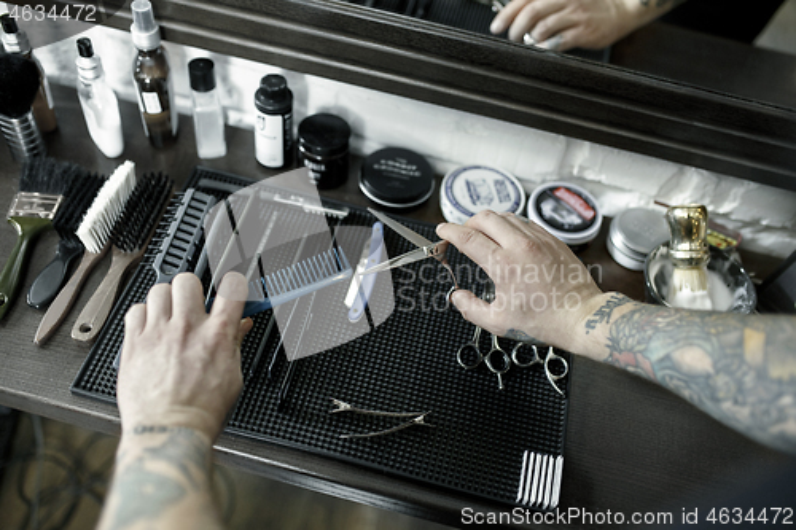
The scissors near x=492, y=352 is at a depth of 705 millimetres.
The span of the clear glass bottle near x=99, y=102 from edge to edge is 34 millimetres.
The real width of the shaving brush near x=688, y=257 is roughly 36 millimetres.
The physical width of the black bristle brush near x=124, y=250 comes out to 33 millimetres.
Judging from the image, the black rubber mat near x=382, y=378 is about 391 millimetres long.
